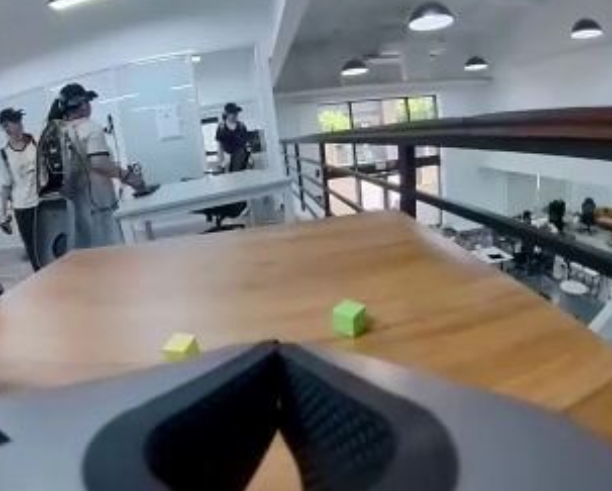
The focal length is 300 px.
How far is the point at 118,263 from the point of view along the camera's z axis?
68.4 cm

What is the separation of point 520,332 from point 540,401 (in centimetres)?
10.4

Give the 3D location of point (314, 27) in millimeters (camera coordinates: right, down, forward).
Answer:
(201, -3919, 4659)

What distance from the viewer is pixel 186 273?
0.593m

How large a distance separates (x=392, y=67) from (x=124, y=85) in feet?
15.739

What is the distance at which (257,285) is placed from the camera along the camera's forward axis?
51.6 cm

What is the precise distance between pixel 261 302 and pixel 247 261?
17.2 centimetres

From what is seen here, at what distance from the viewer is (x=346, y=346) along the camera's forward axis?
0.352 m

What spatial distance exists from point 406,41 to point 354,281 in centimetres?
614.9

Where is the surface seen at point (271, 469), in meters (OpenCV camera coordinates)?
(-0.024, 0.177, 0.216)

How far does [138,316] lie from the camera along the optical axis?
0.450 meters

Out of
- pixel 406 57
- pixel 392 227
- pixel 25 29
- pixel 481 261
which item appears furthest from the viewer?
pixel 406 57

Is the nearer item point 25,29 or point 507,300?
point 507,300

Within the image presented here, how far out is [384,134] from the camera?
40.30 inches

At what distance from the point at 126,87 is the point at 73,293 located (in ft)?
13.330

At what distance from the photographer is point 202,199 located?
150.5cm

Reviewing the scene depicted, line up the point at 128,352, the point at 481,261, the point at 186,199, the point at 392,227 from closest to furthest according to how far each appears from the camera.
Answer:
the point at 128,352
the point at 481,261
the point at 392,227
the point at 186,199

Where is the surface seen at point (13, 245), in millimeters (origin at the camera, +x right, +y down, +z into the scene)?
(-4365, 163, 3464)

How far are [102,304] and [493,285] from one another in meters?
0.645

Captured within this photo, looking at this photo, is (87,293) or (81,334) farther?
(87,293)

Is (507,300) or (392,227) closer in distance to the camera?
(507,300)

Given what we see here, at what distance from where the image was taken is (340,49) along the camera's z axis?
194.84 inches

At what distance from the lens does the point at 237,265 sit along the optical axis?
60.4 cm
